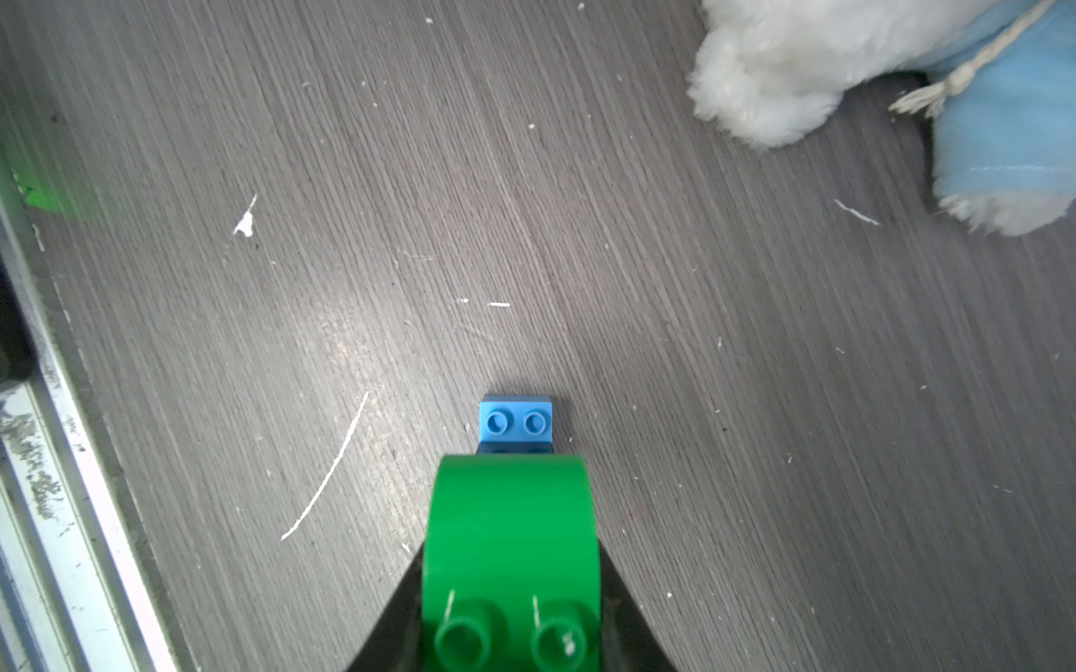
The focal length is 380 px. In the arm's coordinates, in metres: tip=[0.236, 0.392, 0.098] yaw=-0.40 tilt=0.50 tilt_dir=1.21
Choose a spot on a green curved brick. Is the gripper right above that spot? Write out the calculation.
Green curved brick: at (510, 561)
Going straight down, the gripper lands at: (521, 553)
Error right in the picture ~ -0.002 m
Error up in the picture ~ 0.012 m (as if seen from straight overhead; perspective puts the point's pixel below the landing spot)
Picture right, in the arm's axes = (cos(yaw), sin(yaw)) = (cos(-0.40), sin(-0.40)) = (0.921, -0.389)
Picture up, in the arm's axes = (-sin(yaw), cos(yaw)) = (0.389, 0.921)
Move = error right * picture right + error up * picture up = -0.002 * (0.921, -0.389) + 0.012 * (0.389, 0.921) = (0.003, 0.012) m
Goal = tip + move = (0.236, 0.392) + (0.003, 0.012) = (0.239, 0.404) m
Length of the move = sqrt(0.003**2 + 0.012**2) = 0.012 m
Lined up (within 0.02 m)? 0.012 < 0.02, so yes
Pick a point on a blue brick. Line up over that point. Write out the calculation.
Blue brick: at (513, 418)
Going straight down, the gripper lands at: (521, 553)
Error right in the picture ~ -0.005 m
Error up in the picture ~ 0.021 m
Picture right, in the arm's axes = (cos(yaw), sin(yaw)) = (cos(-0.40), sin(-0.40)) = (0.921, -0.389)
Picture up, in the arm's axes = (-sin(yaw), cos(yaw)) = (0.389, 0.921)
Move = error right * picture right + error up * picture up = -0.005 * (0.921, -0.389) + 0.021 * (0.389, 0.921) = (0.004, 0.021) m
Goal = tip + move = (0.236, 0.392) + (0.004, 0.021) = (0.240, 0.413) m
Length of the move = sqrt(0.004**2 + 0.021**2) = 0.021 m
Lined up already (within 0.02 m)? 0.021 >= 0.02, so no
